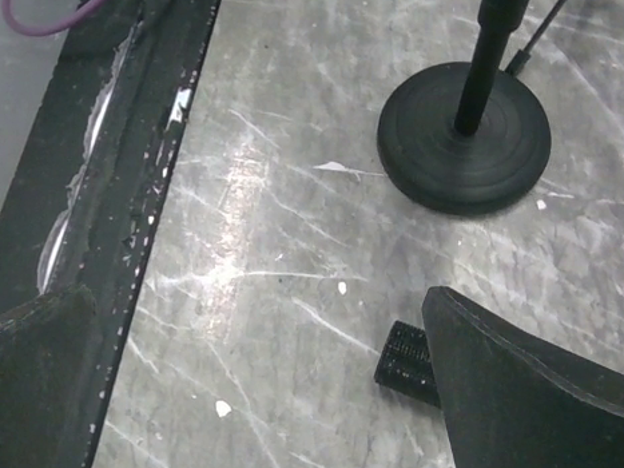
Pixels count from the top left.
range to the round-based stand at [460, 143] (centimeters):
39
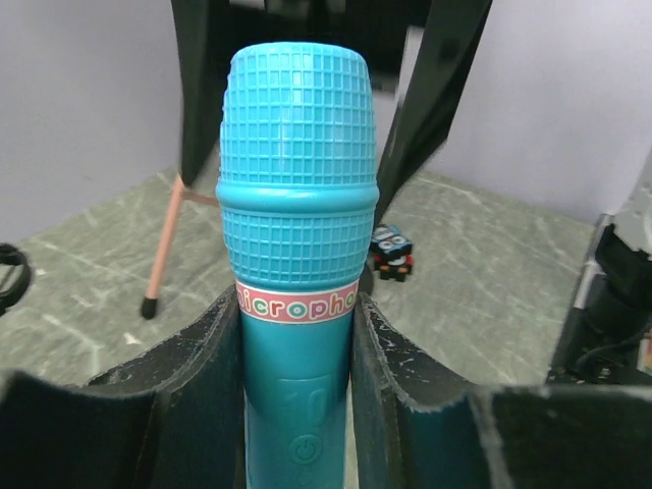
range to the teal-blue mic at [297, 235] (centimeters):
11
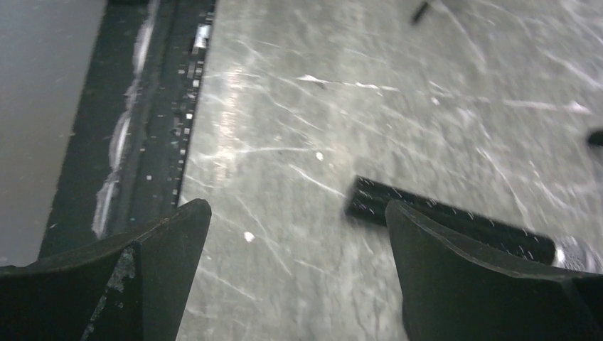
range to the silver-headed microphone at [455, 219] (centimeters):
28
